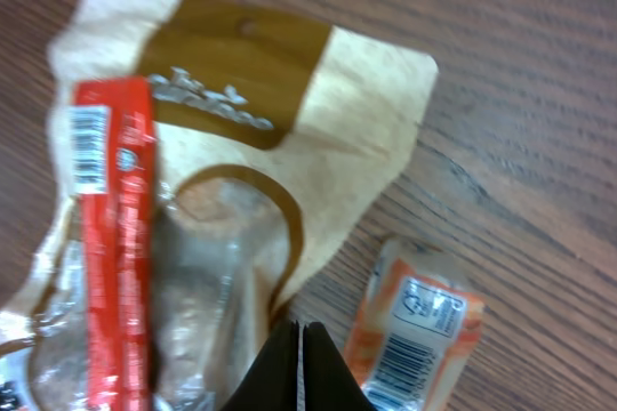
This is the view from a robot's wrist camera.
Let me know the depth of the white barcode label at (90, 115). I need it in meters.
That's 0.134 m.
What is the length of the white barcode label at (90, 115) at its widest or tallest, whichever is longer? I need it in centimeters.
Best guess, 3.2 cm.
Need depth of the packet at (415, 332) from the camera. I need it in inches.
4.2 in or so.
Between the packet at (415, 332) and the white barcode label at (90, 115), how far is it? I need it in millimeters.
I get 133 mm.
